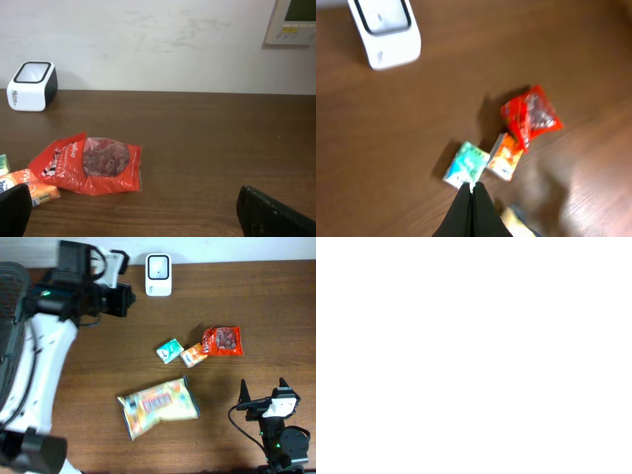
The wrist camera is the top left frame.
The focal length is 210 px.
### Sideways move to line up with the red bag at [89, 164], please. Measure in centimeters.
Left 6.5 centimeters

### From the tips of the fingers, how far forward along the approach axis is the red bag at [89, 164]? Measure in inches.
7.1 inches

